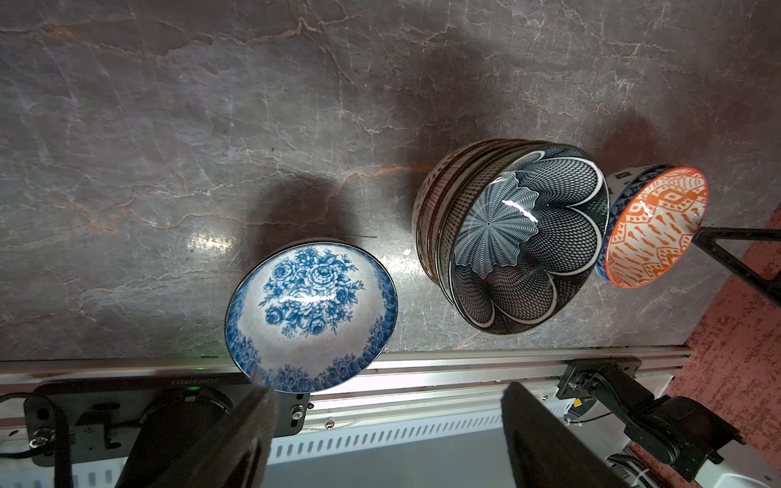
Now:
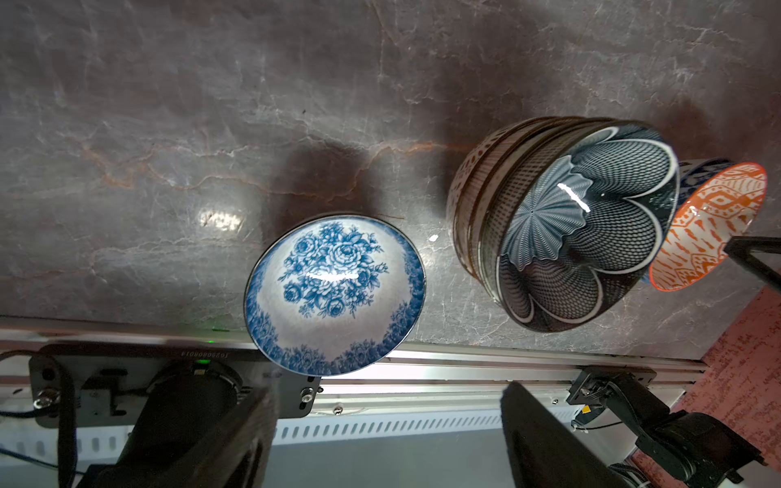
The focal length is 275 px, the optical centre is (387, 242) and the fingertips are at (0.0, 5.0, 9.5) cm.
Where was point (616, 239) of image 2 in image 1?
[565, 243]
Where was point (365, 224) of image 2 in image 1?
[336, 247]
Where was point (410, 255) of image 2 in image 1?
[380, 273]
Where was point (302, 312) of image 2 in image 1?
[285, 333]
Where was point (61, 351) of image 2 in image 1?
[55, 390]
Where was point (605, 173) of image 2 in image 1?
[547, 186]
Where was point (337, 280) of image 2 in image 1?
[317, 300]
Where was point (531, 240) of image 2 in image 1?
[491, 249]
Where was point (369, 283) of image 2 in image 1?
[348, 300]
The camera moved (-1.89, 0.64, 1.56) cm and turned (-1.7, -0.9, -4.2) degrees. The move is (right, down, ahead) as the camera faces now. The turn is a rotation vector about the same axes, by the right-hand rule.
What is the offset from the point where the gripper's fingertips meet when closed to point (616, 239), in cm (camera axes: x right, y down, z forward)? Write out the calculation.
In image 1: (565, 243)
Lens distortion: small
Corrected for the turn = (565, 243) rotated by (1.7, 0.9, 4.2) degrees = (571, 248)
Disparity in x = 571 - 616 = -45 px
Pixels from centre = 571 - 387 = 184 px
Depth = (focal length * move right - pixels from centre * move ahead) / disparity = (275 * (-1.89) - 184 * 1.56) / (-45) = (-519.75 - 287.04) / (-45) = -806.79 / (-45) = 17.9 cm
Right of the camera = (x - centre x) * depth / focal length = (616 - 387) * 17.9 / 275 = 14.9 cm
Down from the camera = (y - centre y) * depth / focal length = (239 - 242) * 17.9 / 275 = -0.2 cm
Offset = (right, down, depth) - fingertips = (14.9, -0.2, 17.9) - (0.0, 5.0, 9.5) = (14.9, -5.2, 8.4) cm
Between the fingers? no
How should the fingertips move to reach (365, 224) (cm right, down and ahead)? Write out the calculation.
In image 1: (336, 247)
Lens distortion: small
Corrected for the turn = (336, 247) rotated by (1.7, 0.9, 4.2) degrees = (341, 235)
Disparity in x = 341 - 365 = -24 px
Pixels from centre = 341 - 387 = -46 px
Depth = (focal length * move right - pixels from centre * move ahead) / disparity = (275 * (-1.89) - (-46) * 1.56) / (-24) = (-519.75 - (-71.76)) / (-24) = -447.99 / (-24) = 18.7 cm
Right of the camera = (x - centre x) * depth / focal length = (365 - 387) * 18.7 / 275 = -1.5 cm
Down from the camera = (y - centre y) * depth / focal length = (224 - 242) * 18.7 / 275 = -1.2 cm
Offset = (right, down, depth) - fingertips = (-1.5, -1.2, 18.7) - (0.0, 5.0, 9.5) = (-1.5, -6.2, 9.2) cm
Between the fingers? no
